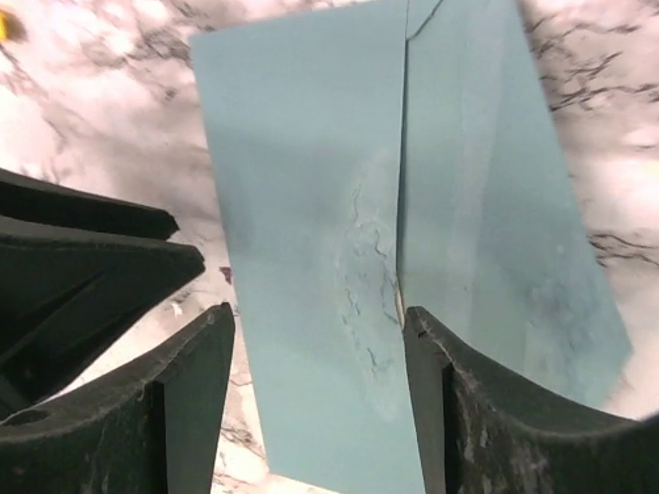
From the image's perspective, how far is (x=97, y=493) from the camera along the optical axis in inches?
2.62

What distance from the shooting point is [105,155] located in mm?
265

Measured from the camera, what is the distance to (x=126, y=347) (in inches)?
12.21

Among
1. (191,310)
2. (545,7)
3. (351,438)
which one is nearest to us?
(545,7)

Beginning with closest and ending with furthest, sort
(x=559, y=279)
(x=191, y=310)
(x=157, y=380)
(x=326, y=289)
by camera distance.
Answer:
(x=157, y=380) < (x=559, y=279) < (x=326, y=289) < (x=191, y=310)

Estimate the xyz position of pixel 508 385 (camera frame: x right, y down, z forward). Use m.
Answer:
(0.030, 0.023, 0.086)

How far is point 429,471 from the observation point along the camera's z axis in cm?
11.1

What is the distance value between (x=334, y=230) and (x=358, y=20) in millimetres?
80

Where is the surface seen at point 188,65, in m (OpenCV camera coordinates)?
(-0.060, -0.078, 0.222)

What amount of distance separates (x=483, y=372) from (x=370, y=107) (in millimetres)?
121

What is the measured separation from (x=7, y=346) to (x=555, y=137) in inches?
7.42

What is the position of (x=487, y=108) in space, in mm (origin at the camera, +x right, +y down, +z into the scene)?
(52, -46, 169)

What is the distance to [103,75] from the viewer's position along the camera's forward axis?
24.9 centimetres

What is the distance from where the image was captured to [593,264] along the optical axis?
16.6 centimetres

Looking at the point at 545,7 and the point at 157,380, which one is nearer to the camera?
the point at 157,380

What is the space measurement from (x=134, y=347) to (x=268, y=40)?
0.198 metres

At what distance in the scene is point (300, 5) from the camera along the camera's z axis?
0.623ft

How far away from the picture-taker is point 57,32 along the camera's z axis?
0.255 meters

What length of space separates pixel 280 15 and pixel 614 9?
0.113 m

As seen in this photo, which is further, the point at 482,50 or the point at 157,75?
the point at 157,75

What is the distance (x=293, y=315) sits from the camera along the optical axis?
9.33 inches

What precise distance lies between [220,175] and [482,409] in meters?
0.182
